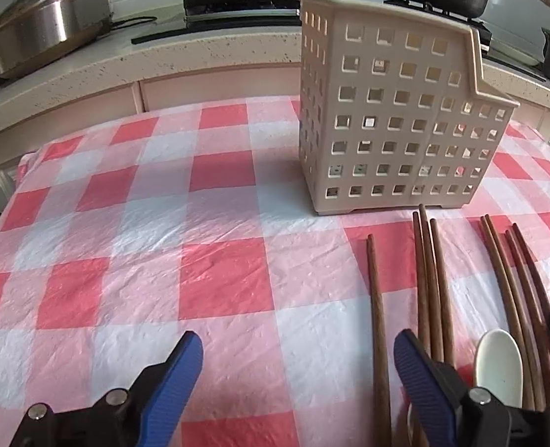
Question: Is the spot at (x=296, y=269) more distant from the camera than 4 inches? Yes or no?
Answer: Yes

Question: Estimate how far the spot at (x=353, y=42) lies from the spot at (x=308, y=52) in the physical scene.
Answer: Roughly 2.4 inches

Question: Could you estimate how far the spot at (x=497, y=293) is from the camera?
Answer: Roughly 6.7 inches

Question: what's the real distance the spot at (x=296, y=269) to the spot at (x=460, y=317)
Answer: Roughly 4.3 inches

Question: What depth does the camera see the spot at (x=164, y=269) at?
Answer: Roughly 7.5 inches

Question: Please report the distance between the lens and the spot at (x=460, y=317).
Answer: Roughly 6.3 inches

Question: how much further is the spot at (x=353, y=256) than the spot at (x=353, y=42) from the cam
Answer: Roughly 2.5 inches

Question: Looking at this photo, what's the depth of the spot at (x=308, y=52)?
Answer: Roughly 7.3 inches

